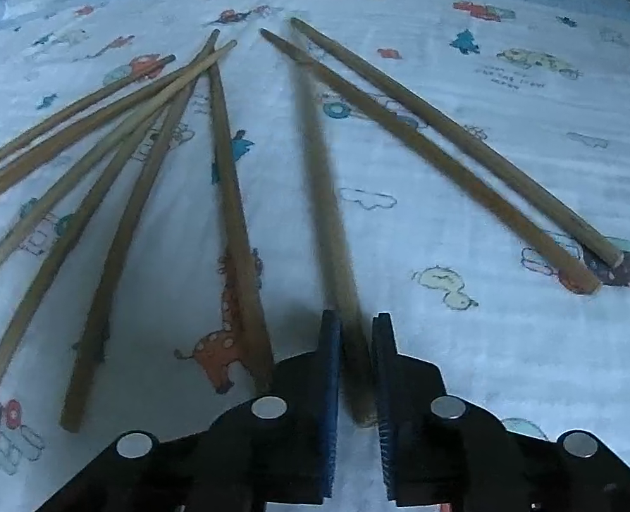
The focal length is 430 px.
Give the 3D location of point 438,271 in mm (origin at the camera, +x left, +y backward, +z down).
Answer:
(-41, -142, 6)

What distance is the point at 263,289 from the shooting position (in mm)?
146

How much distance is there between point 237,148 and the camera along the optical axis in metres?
0.187

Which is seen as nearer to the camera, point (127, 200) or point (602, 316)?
point (602, 316)

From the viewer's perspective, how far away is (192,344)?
0.448ft

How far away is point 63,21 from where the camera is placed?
344mm

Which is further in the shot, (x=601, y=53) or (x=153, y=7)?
(x=153, y=7)

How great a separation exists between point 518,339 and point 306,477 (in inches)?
3.41

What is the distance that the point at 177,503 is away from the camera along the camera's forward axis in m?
0.070

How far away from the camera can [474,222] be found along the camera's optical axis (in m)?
0.152

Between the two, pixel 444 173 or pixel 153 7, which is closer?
pixel 444 173

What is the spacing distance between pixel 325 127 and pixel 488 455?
0.158 meters

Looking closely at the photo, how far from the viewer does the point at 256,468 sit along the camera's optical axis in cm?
6.8

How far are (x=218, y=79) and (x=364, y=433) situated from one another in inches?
7.50

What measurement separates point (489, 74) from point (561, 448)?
0.661 feet

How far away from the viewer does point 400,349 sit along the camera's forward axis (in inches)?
5.06

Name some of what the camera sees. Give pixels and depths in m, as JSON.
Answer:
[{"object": "printed cloth", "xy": [562, 357], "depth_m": 0.118}]

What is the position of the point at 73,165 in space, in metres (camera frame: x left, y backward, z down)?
(0.127, -0.197, -0.044)
